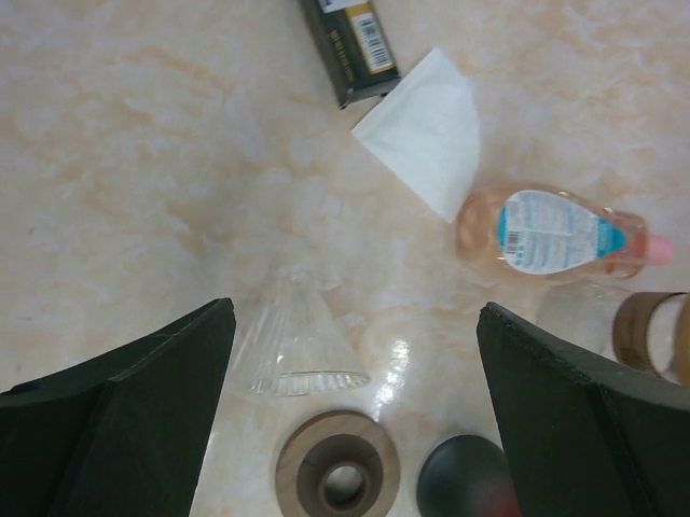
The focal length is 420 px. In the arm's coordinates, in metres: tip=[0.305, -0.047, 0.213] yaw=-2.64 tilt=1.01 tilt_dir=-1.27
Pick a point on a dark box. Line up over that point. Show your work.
Dark box: pixel (350, 43)
Where the gripper would land: (284, 308)
Error right in the picture ~ 0.041 m
Error up in the picture ~ 0.199 m
Picture right, in the arm's axes = (cos(yaw), sin(yaw)) = (cos(-2.64), sin(-2.64)) = (-0.877, -0.481)
Picture up, in the arm's axes = (-sin(yaw), cos(yaw)) = (0.481, -0.877)
Move = error right * picture right + error up * picture up = 0.041 * (-0.877, -0.481) + 0.199 * (0.481, -0.877) = (0.060, -0.194) m
Target = tip + move = (0.305, -0.047) + (0.060, -0.194) = (0.365, -0.241) m
Length of the move = sqrt(0.060**2 + (-0.194)**2) = 0.203 m
Lined up to begin with (within 0.02 m)? 0.203 >= 0.02, so no
